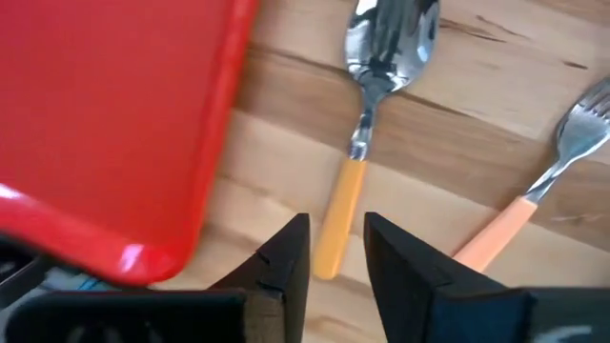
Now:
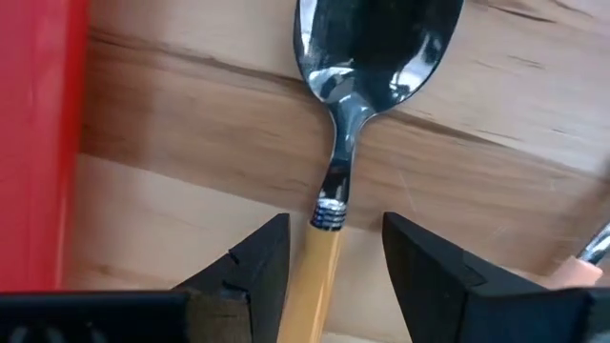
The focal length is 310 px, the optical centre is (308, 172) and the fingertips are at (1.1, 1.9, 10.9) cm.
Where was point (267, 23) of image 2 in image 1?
[329, 35]
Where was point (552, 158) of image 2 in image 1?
[508, 128]
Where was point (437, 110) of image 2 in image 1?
[432, 93]
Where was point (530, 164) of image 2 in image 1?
[493, 131]
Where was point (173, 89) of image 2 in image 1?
[279, 73]
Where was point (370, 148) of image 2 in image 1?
[387, 113]
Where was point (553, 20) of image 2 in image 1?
[504, 40]
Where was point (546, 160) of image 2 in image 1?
[505, 129]
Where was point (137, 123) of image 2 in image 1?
[258, 91]
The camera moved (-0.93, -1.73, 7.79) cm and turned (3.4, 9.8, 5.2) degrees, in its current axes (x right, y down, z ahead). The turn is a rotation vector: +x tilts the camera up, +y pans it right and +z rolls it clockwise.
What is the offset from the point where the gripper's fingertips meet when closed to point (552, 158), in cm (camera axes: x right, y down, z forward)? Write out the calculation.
Match in image 1: (508, 128)
Lens distortion: small
Corrected for the turn = (508, 128) rotated by (-3.4, -9.8, -5.2) degrees = (435, 136)
Disparity in x = 435 - 552 = -117 px
Pixels from centre = 435 - 308 = 127 px
Depth = (focal length · move right - pixels from centre · move ahead) / disparity = (310 · (-0.93) - 127 · 7.79) / (-117) = (-288.3 - 989.33) / (-117) = -1277.63 / (-117) = 10.9 cm
Right of the camera = (x - centre x) · depth / focal length = (552 - 308) · 10.9 / 310 = 8.6 cm
Down from the camera = (y - centre y) · depth / focal length = (158 - 172) · 10.9 / 310 = -0.5 cm
From the fingertips = (right, down, depth) - fingertips = (8.6, -0.5, 10.9) - (1.1, 1.9, 10.9) = (7.5, -2.4, 0.0) cm
If I closed now, would that point be between the fingertips? no
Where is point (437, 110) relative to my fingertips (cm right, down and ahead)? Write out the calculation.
Match in image 1: (432, 93)
Lens distortion: small
Corrected for the turn = (432, 93) rotated by (-3.4, -9.8, -5.2) degrees = (366, 108)
Disparity in x = 366 - 437 = -71 px
Pixels from centre = 366 - 308 = 58 px
Depth = (focal length · move right - pixels from centre · move ahead) / disparity = (310 · (-0.93) - 58 · 7.79) / (-71) = (-288.3 - 451.82) / (-71) = -740.12 / (-71) = 10.4 cm
Right of the camera = (x - centre x) · depth / focal length = (437 - 308) · 10.4 / 310 = 4.3 cm
Down from the camera = (y - centre y) · depth / focal length = (110 - 172) · 10.4 / 310 = -2.1 cm
From the fingertips = (right, down, depth) - fingertips = (4.3, -2.1, 10.4) - (1.1, 1.9, 10.9) = (3.2, -4.0, -0.5) cm
If I closed now, would that point be between the fingertips? no
